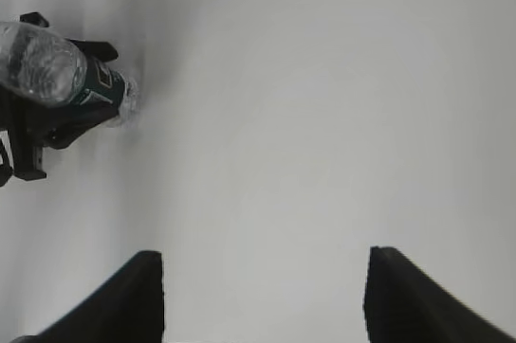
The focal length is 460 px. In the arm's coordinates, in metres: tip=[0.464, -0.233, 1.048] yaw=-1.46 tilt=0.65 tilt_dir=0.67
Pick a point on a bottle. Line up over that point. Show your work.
Bottle: pixel (54, 71)
Spot straight below the gripper: (382, 252)
Gap right in the image ≈ -0.233 m
Gap up in the image ≈ 0.142 m
Image right, in the arm's axes = (cos(yaw), sin(yaw)) = (cos(-1.46), sin(-1.46)) = (0.111, -0.994)
Image up, in the arm's axes = (-sin(yaw), cos(yaw)) = (0.994, 0.111)
Move = gap right · image right + gap up · image up = -0.233 · (0.111, -0.994) + 0.142 · (0.994, 0.111) = (0.115, 0.247) m
Goal = tip + move = (0.464, -0.233) + (0.115, 0.247) = (0.579, 0.014) m
Length of the move = √(0.115² + 0.247²) = 0.272 m
Lined up already (within 0.02 m)? 0.272 ≥ 0.02, so no
